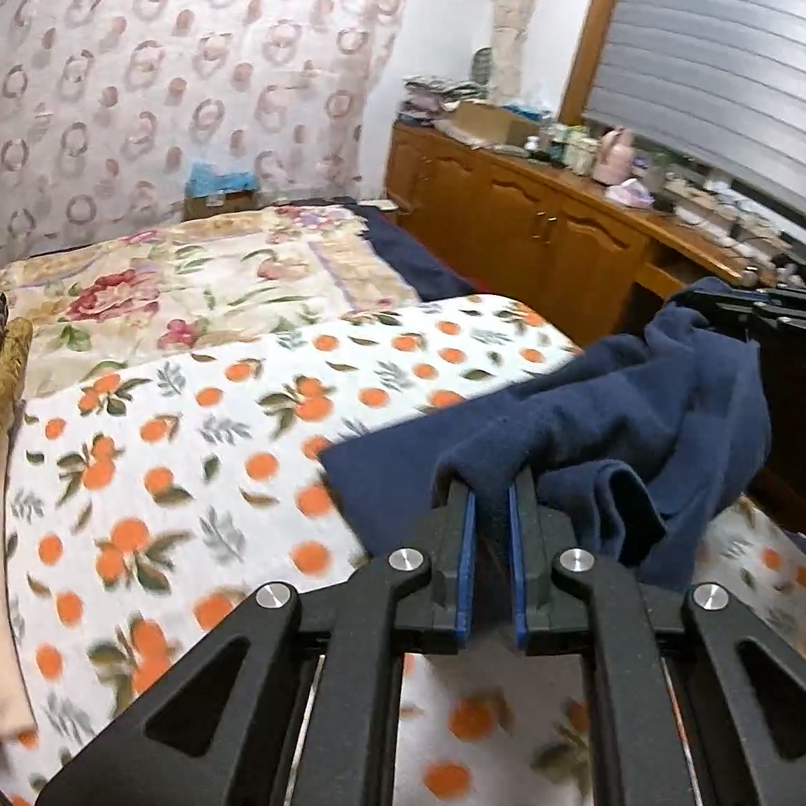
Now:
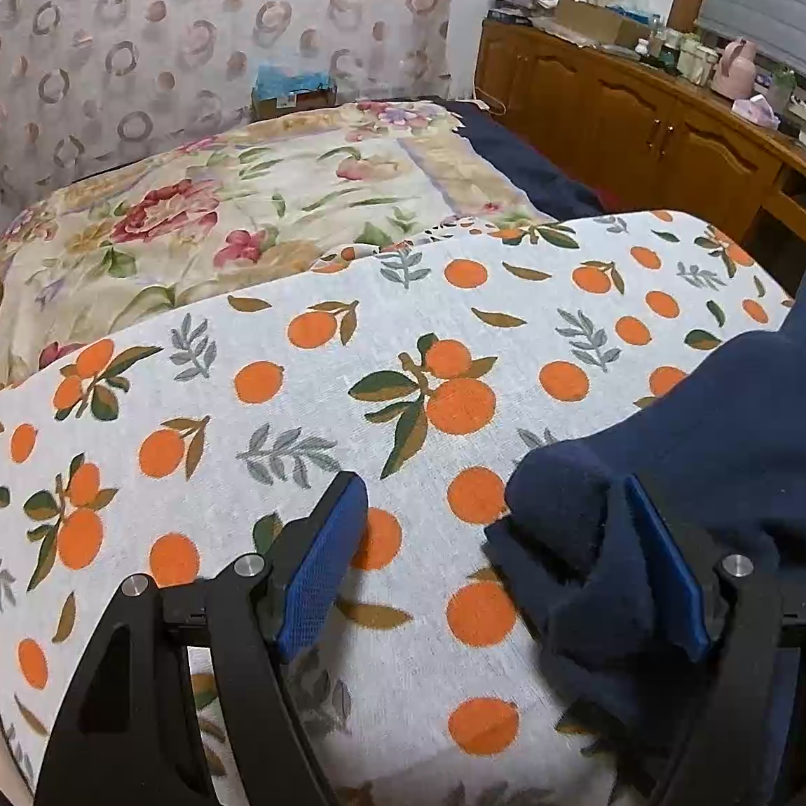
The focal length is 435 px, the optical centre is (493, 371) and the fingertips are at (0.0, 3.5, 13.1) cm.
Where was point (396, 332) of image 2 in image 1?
[283, 374]
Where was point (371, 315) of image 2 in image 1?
[271, 365]
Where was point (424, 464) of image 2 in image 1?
[292, 434]
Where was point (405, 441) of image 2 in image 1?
[283, 424]
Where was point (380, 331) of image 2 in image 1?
[275, 373]
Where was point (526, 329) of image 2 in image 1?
[356, 372]
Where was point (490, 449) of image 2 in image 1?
[327, 428]
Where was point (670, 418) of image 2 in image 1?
[441, 418]
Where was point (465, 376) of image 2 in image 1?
[317, 395]
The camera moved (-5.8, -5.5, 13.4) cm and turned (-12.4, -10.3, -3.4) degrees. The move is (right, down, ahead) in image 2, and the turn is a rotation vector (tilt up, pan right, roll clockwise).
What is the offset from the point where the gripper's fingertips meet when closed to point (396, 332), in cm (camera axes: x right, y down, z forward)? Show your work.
In image 1: (283, 374)
Lens distortion: large, but it mostly cancels out here
Corrected for the turn = (283, 374) rotated by (12.4, 10.3, 3.4) degrees = (372, 271)
Shift in y = 271 - 332 = -61 px
Pixels from centre = 271 - 371 = -100 px
Depth = (focal length * move down - pixels from centre * move ahead) / shift = (435 * (-5.5) - (-100) * 13.4) / (-61) = (-2392.5 - (-1340)) / (-61) = -1052.5 / (-61) = 17.3 cm
Right of the camera = (x - centre x) * depth / focal length = (396 - 493) * 17.3 / 435 = -3.9 cm
Down from the camera = (y - centre y) * depth / focal length = (332 - 371) * 17.3 / 435 = -1.6 cm
From the fingertips = (right, down, depth) - fingertips = (-3.9, -1.6, 17.3) - (0.0, 3.5, 13.1) = (-3.9, -5.1, 4.2) cm
Would the fingertips close on that exact spot? no
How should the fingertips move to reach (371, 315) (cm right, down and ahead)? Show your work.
In image 1: (271, 365)
Lens distortion: large, but it mostly cancels out here
Corrected for the turn = (271, 365) rotated by (12.4, 10.3, 3.4) degrees = (361, 262)
Shift in y = 262 - 315 = -53 px
Pixels from centre = 262 - 371 = -109 px
Depth = (focal length * move down - pixels from centre * move ahead) / shift = (435 * (-5.5) - (-109) * 13.4) / (-53) = (-2392.5 - (-1460.6)) / (-53) = -931.9 / (-53) = 17.6 cm
Right of the camera ≈ -5.1 cm
Down from the camera ≈ -2.4 cm
From the fingertips = (right, down, depth) - fingertips = (-5.1, -2.4, 17.6) - (0.0, 3.5, 13.1) = (-5.1, -5.9, 4.5) cm
Would the fingertips close on that exact spot? no
